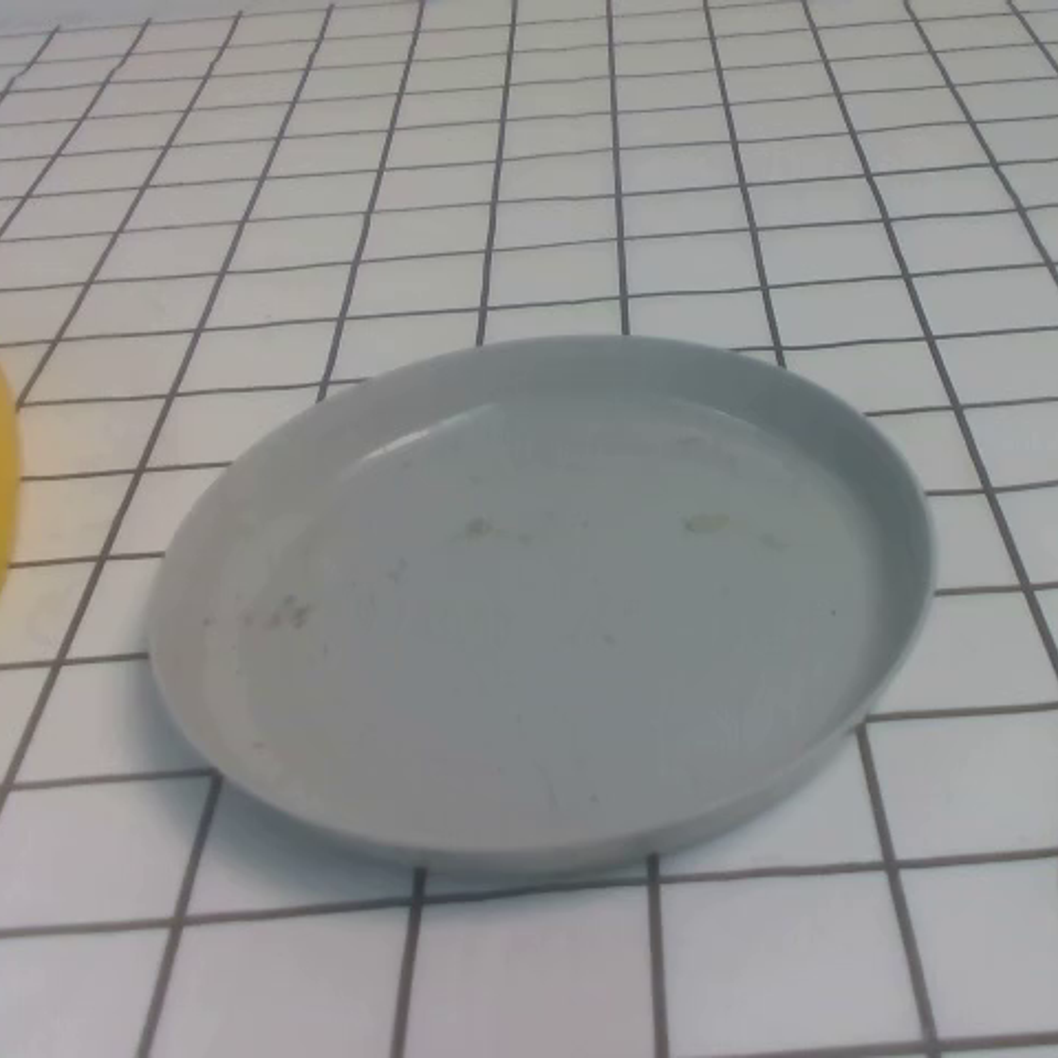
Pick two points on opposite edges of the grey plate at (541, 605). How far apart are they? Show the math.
Physical span ~ 18.4 cm
Edge pixels: (153, 605), (926, 605)
Span in pixels = 926 - 153 = 773 px
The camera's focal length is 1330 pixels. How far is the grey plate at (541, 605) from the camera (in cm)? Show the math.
Distance = focal length * physical span / span in pixels = 1330 * 18.4 / 773 = 31.7 cm
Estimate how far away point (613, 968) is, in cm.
25.5
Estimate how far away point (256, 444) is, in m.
0.365
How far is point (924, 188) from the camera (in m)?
0.505
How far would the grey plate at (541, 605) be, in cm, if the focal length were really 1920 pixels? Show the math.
Distance = focal length * physical span / span in pixels = 1920 * 18.4 / 773 = 45.7 cm
